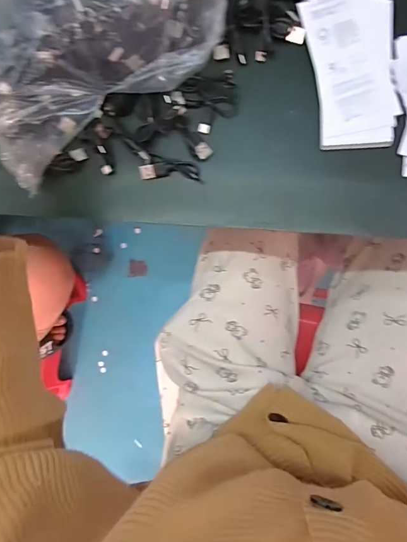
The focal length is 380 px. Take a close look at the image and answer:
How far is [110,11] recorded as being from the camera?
0.29 m

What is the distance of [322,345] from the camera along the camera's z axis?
0.53m

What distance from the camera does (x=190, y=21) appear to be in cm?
33.2

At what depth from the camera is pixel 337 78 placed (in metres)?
0.32

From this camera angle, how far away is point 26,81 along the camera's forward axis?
32.3 centimetres

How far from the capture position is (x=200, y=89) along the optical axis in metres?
0.35

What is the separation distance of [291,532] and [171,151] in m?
0.31

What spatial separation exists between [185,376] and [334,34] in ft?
1.28

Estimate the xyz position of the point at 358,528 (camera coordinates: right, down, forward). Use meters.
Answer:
(0.100, 0.166, 0.251)

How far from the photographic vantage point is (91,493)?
1.106ft

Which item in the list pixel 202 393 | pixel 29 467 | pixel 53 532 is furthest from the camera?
pixel 202 393

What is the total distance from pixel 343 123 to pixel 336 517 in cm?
29.9

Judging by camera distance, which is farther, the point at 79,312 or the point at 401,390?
the point at 79,312

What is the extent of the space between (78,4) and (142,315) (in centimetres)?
95.6

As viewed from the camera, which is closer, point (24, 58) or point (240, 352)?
point (24, 58)

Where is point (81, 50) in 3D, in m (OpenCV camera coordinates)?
(-0.100, -0.182, 0.312)

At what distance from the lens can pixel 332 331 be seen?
52.5cm

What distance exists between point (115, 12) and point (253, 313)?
0.34 metres

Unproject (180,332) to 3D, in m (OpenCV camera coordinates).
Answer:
(-0.029, 0.077, 0.489)

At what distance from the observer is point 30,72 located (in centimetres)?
31.8

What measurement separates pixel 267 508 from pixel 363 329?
0.950 feet

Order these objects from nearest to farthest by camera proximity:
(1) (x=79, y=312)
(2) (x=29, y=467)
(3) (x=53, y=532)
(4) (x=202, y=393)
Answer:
1. (3) (x=53, y=532)
2. (2) (x=29, y=467)
3. (4) (x=202, y=393)
4. (1) (x=79, y=312)

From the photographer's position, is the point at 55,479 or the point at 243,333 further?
the point at 243,333
